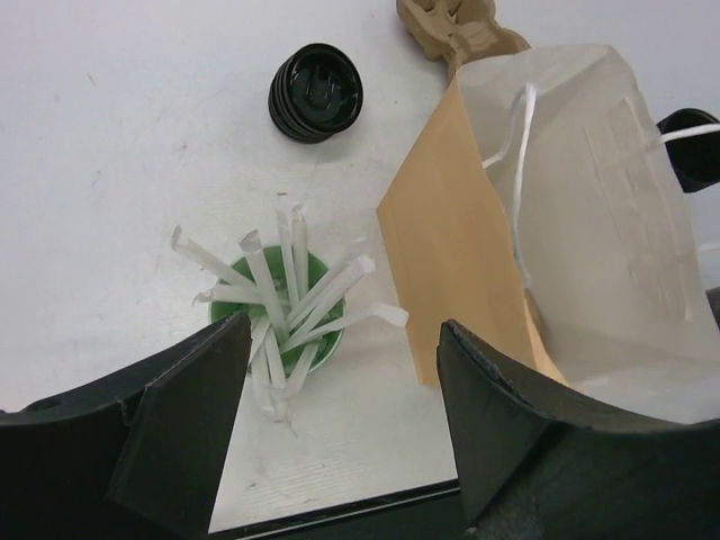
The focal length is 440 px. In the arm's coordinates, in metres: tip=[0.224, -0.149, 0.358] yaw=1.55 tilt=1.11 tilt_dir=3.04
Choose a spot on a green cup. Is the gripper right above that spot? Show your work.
Green cup: at (321, 357)
Where the gripper would land: (310, 354)
Error right in the image ≈ 0.008 m
Error up in the image ≈ -0.003 m
Image right, in the arm's axes = (cos(yaw), sin(yaw)) = (cos(1.55), sin(1.55)) = (0.021, 1.000)
Image up, in the arm's axes = (-sin(yaw), cos(yaw)) = (-1.000, 0.021)
Move = error right · image right + error up · image up = 0.008 · (0.021, 1.000) + (-0.003) · (-1.000, 0.021) = (0.003, 0.008) m
Target = tip + move = (0.224, -0.149) + (0.003, 0.008) = (0.227, -0.141) m
Distance to move = √(0.003² + 0.008²) = 0.009 m
Lined up (within 0.02 m)? 0.009 < 0.02, so yes
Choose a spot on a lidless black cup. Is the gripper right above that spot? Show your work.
Lidless black cup: at (316, 89)
Where the gripper would land: (310, 354)
Error right in the image ≈ -0.001 m
Error up in the image ≈ 0.280 m
Image right, in the arm's axes = (cos(yaw), sin(yaw)) = (cos(1.55), sin(1.55)) = (0.021, 1.000)
Image up, in the arm's axes = (-sin(yaw), cos(yaw)) = (-1.000, 0.021)
Move = error right · image right + error up · image up = -0.001 · (0.021, 1.000) + 0.280 · (-1.000, 0.021) = (-0.280, 0.005) m
Target = tip + move = (0.224, -0.149) + (-0.280, 0.005) = (-0.056, -0.144) m
Distance to move = √((-0.280)² + 0.005²) = 0.280 m
Lined up (within 0.02 m)? 0.280 ≥ 0.02, so no
